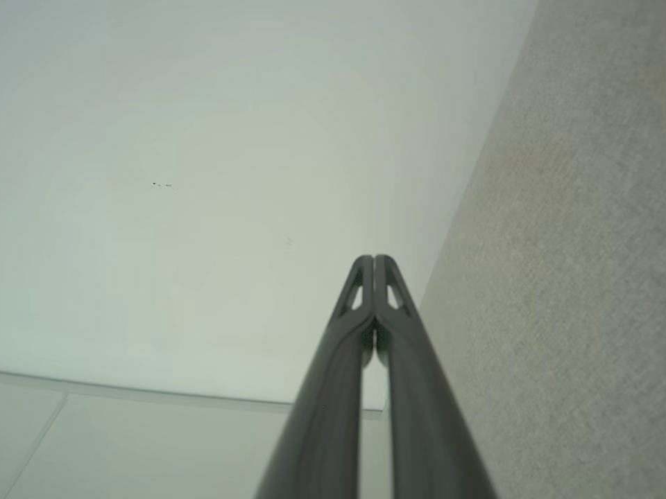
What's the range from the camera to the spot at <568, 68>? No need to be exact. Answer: Roughly 22 cm.
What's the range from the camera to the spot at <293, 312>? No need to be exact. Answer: Roughly 84 cm.
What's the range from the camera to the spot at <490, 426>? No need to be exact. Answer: Roughly 25 cm.
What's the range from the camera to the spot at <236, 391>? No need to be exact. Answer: Roughly 102 cm.
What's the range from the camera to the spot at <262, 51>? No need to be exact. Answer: Roughly 53 cm.
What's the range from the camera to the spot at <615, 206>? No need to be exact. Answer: Roughly 16 cm.
